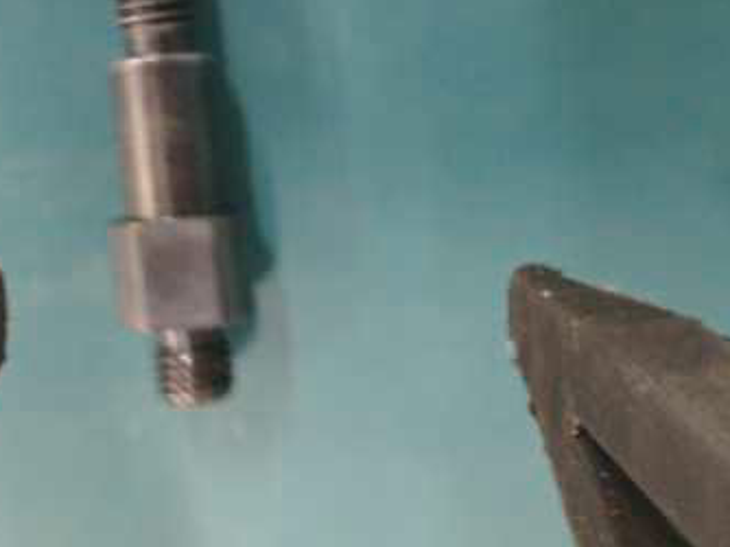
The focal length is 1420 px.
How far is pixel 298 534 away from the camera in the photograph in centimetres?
21.2

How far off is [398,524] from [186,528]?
0.032 meters

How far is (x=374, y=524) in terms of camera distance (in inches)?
8.39

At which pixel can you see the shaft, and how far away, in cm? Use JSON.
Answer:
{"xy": [169, 158], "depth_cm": 19.0}

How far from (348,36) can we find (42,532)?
3.33 inches

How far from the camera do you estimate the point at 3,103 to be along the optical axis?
0.193 metres

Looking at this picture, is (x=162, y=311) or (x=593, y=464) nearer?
(x=593, y=464)

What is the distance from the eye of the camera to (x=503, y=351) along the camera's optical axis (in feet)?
0.693

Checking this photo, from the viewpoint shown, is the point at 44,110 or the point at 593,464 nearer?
the point at 593,464

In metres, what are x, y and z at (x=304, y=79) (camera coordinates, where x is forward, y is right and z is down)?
(0.198, -0.008, -0.027)

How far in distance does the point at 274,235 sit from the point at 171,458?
0.119ft

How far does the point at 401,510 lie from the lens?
0.700ft

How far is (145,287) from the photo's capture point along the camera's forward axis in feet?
0.632

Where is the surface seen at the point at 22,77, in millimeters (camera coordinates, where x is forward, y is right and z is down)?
(192, -47, -27)

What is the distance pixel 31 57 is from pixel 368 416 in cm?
7.1

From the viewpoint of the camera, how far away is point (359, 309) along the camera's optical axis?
0.206 meters

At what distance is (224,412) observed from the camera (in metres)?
0.207
